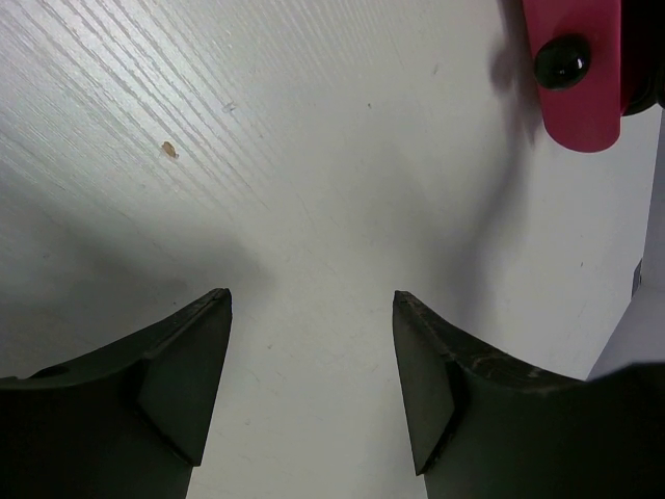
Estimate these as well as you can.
Please compare the spot at (20,246) and the spot at (488,102) and say which is nearer to the camera.
spot at (20,246)

How far back from the lens is the spot at (635,279), in centimeters? Roughly is fine. Digits only.
77

How much more depth does the spot at (434,147) have than the spot at (392,79), in centimeters? Roughly is fine. Digits only.
4

Work out how far the spot at (490,429) is from the camera's viewpoint. (in centimeters) Roughly is fine. Digits only.
6

Can you tell how far the spot at (383,82) is from the camera, in centimeters? Roughly is fine. Digits only.
20

Can you estimate how far the spot at (383,82) is from the spot at (20,246), in centimeters? Roughly is fine. Digits only.
17

